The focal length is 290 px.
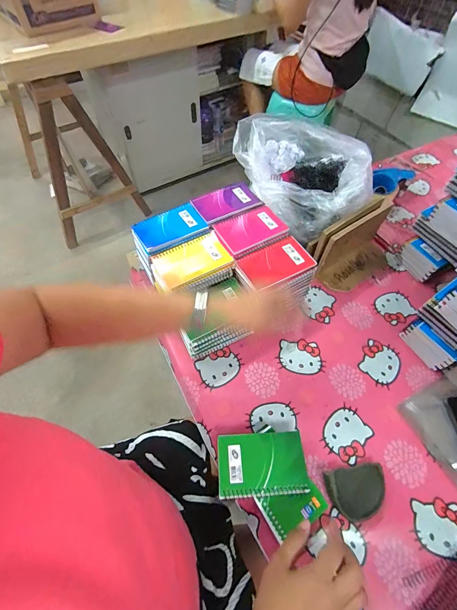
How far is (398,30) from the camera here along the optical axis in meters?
1.34

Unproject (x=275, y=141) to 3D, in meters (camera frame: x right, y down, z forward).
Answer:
(0.103, -0.362, 0.641)

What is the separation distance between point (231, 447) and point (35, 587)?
0.993ft

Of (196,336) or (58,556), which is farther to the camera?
(196,336)

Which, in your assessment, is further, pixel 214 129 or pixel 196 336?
pixel 214 129

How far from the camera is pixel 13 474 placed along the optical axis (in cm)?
21.1

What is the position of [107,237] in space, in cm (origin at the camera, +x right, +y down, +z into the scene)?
(-69.0, -38.7, 165.8)

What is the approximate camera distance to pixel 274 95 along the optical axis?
4.375 feet

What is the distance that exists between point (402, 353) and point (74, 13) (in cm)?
157.0

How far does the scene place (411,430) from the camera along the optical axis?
497 millimetres

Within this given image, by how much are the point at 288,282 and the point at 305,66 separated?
1150 millimetres

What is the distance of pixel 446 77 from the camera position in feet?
4.43

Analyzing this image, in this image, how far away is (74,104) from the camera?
1.13m

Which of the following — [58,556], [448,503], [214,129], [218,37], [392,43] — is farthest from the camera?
[214,129]

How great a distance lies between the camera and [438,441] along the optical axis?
48.9 cm

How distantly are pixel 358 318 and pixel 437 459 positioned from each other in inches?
10.66

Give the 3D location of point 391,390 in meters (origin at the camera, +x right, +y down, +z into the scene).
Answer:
(0.299, 0.157, 0.533)

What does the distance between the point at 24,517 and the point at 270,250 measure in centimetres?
49.1

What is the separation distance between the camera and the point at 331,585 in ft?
1.01

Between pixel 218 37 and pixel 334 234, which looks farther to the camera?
pixel 218 37

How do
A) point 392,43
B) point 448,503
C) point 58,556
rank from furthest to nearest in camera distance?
point 392,43
point 448,503
point 58,556

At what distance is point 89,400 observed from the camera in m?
1.24

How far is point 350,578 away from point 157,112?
1.84 meters
